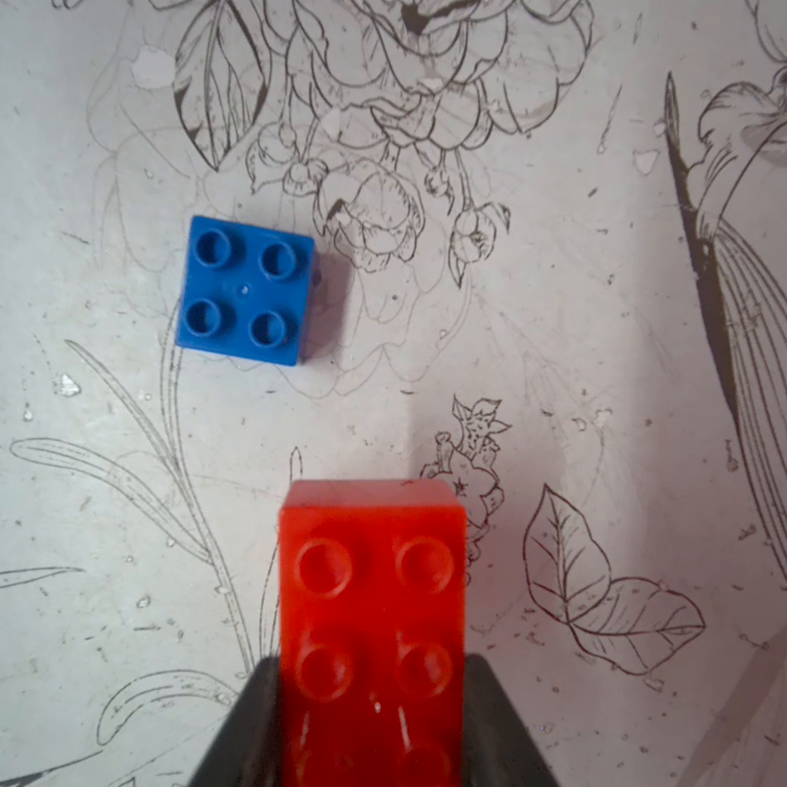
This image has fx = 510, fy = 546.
Should the jaws be shifted right to match up with the short blue brick? Answer yes or no. -> no
How far into the scene is the short blue brick, counting from the camera (m)? -> About 0.129m from the camera.
To aim straight at the short blue brick, how far up or down in the gripper frame should the gripper travel (m)? -> Offset is 0.058m up.
